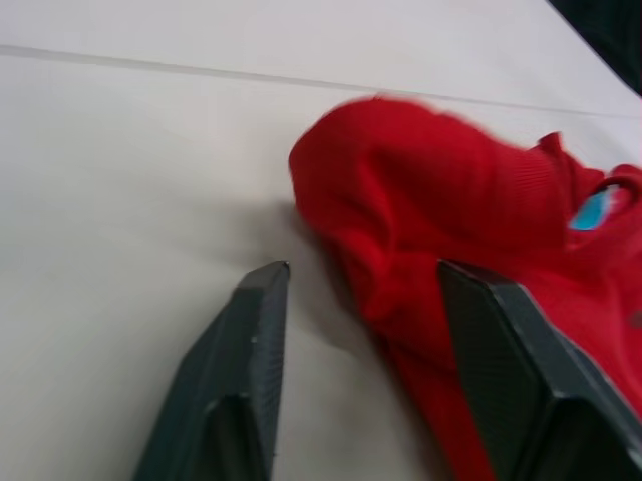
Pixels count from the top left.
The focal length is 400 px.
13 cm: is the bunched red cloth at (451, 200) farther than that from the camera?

No

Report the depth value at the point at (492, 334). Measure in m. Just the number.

0.069

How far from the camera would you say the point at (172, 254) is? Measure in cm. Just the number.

10.0

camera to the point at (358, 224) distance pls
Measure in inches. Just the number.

3.8

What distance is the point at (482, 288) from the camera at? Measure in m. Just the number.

0.073

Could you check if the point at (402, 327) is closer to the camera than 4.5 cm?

No

